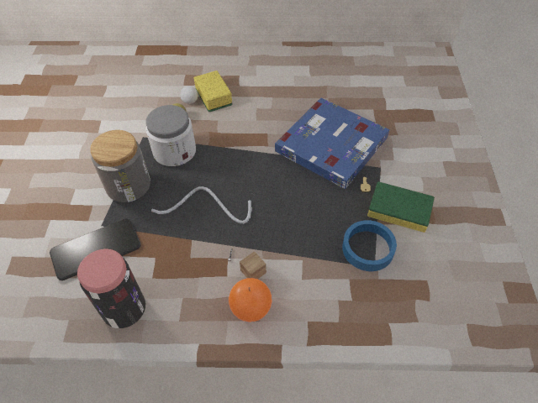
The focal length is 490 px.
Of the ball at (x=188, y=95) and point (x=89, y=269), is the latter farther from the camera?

No.

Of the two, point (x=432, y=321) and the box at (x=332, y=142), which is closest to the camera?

Point (x=432, y=321).

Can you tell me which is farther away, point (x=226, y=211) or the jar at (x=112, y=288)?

Point (x=226, y=211).

